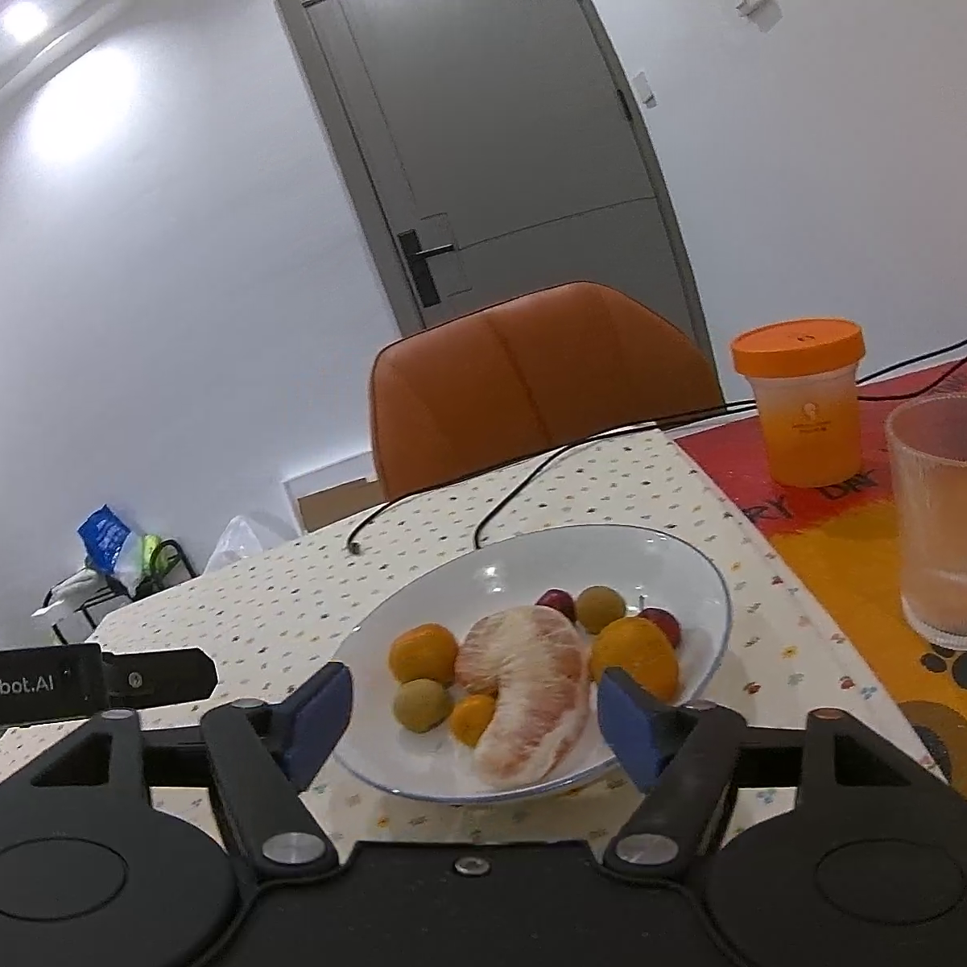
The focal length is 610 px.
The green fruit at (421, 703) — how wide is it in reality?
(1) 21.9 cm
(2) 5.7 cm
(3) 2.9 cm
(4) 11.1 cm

(3)

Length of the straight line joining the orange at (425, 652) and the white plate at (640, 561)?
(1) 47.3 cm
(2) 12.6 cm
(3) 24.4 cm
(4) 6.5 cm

(2)

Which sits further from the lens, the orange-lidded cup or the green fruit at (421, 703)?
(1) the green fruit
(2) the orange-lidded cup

(2)

